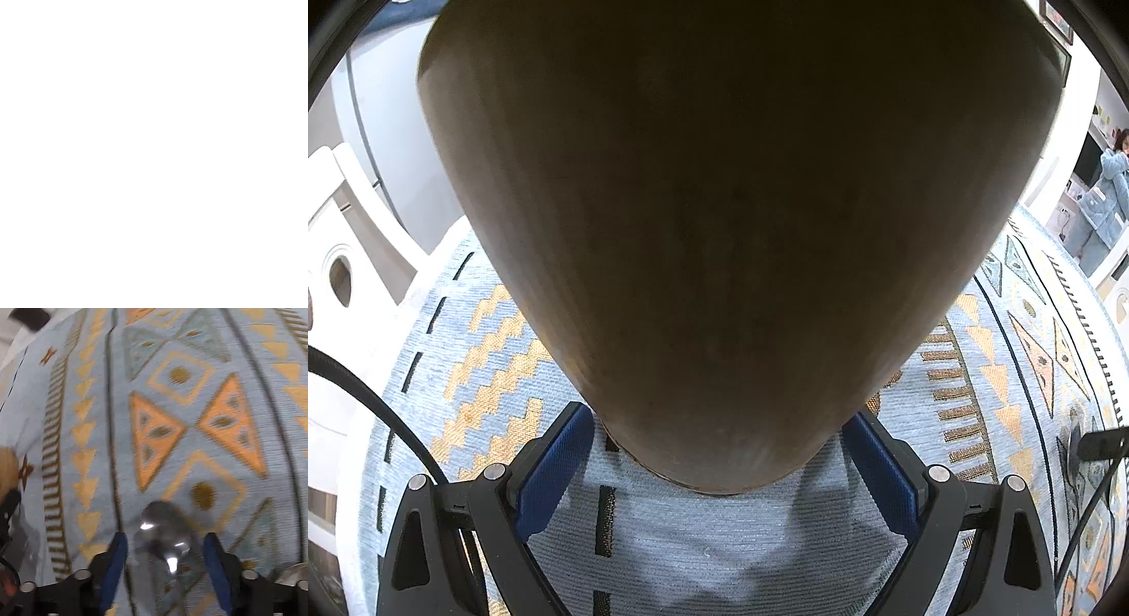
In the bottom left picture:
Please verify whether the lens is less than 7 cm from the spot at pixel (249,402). No
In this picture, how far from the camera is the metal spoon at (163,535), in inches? Around 4.7 in
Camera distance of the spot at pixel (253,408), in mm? Around 123 mm
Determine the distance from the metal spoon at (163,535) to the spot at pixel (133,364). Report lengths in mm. Around 152 mm
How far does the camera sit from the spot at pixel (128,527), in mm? Around 136 mm
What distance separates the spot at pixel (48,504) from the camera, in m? Around 0.168 m
